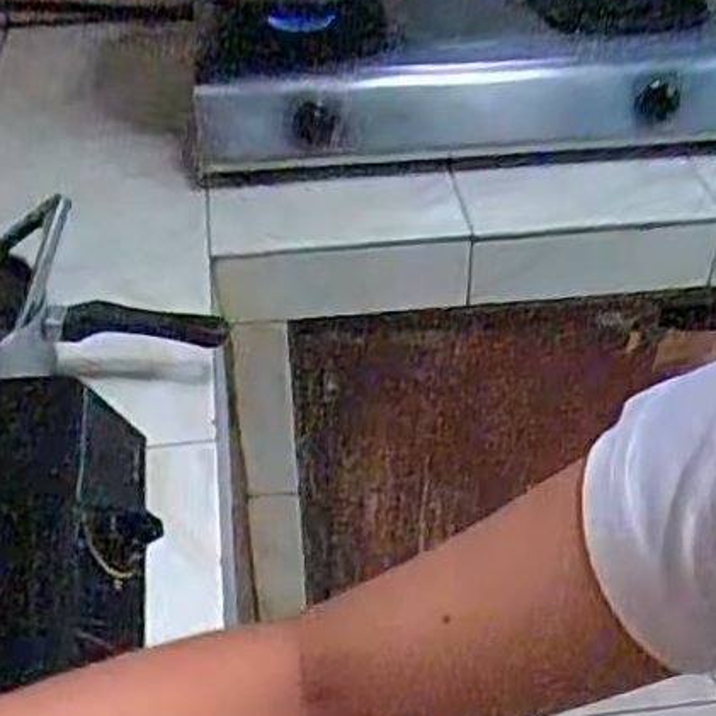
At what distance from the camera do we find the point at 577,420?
1345 millimetres

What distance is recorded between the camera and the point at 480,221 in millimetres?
1160

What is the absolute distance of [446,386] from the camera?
1.295 m

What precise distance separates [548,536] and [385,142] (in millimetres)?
918

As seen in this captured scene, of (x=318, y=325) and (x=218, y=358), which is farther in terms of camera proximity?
(x=318, y=325)

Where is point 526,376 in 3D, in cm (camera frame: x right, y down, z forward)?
(21.5, 2.4, 130.0)

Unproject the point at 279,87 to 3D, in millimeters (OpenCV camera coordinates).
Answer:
(-86, -297, 1134)

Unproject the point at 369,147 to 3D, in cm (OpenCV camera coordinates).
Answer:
(1.4, -24.6, 120.0)

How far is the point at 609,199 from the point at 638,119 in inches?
4.69

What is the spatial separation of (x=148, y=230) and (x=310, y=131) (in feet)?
0.701

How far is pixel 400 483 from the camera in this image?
1376 mm

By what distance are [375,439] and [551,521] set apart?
3.264 ft

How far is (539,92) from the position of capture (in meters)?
1.230

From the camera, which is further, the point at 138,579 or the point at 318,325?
the point at 318,325

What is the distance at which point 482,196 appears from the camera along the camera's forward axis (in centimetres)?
118.5

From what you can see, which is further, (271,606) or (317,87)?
(271,606)

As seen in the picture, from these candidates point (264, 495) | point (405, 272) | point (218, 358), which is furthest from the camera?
point (264, 495)

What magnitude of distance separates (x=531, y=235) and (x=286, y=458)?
432 mm

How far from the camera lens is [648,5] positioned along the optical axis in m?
1.291

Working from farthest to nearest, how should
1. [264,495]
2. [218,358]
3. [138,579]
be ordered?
[264,495]
[218,358]
[138,579]

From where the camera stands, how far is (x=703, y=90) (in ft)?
4.072

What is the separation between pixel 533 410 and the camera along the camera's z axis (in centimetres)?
133.6

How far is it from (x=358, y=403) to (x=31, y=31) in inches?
27.10
